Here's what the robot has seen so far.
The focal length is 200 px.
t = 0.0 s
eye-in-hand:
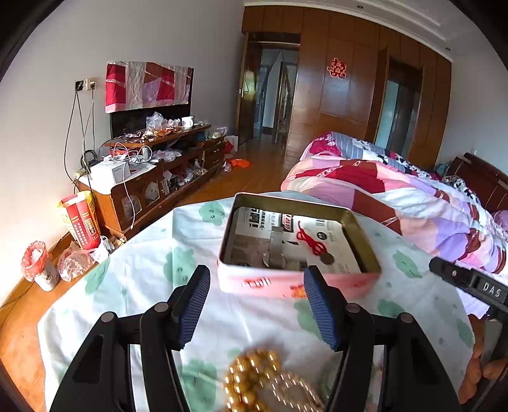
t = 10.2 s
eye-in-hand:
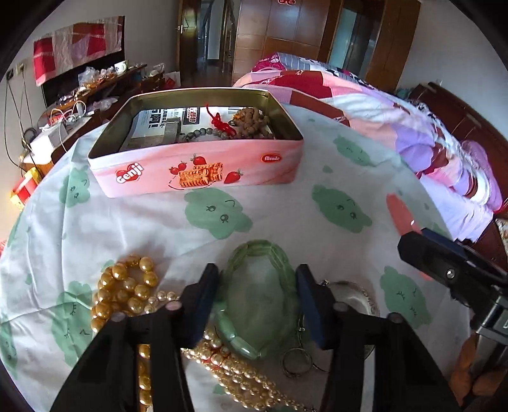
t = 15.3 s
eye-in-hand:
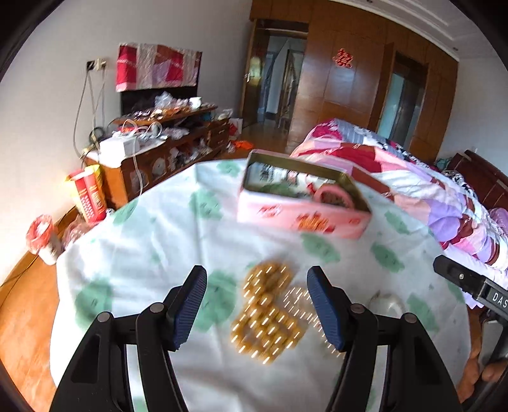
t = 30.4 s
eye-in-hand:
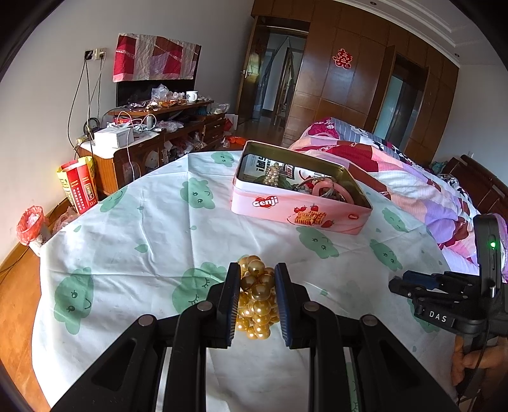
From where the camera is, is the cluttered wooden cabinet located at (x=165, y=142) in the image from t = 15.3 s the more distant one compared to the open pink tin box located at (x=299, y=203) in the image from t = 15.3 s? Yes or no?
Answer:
Yes.
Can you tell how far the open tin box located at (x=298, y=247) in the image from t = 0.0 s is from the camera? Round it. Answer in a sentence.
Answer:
The camera sees the open tin box located at (x=298, y=247) in the image from t = 0.0 s at a depth of 28 cm.
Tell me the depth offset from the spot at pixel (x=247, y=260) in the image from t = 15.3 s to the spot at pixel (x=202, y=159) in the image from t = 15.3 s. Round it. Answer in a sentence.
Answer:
Taking the spot at pixel (x=247, y=260) in the image from t = 15.3 s as the reference, the spot at pixel (x=202, y=159) in the image from t = 15.3 s is farther away by 144 cm.
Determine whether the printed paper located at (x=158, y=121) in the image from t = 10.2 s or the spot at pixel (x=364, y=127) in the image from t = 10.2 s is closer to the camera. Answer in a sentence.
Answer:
Between the printed paper located at (x=158, y=121) in the image from t = 10.2 s and the spot at pixel (x=364, y=127) in the image from t = 10.2 s, the lens is nearest to the printed paper located at (x=158, y=121) in the image from t = 10.2 s.
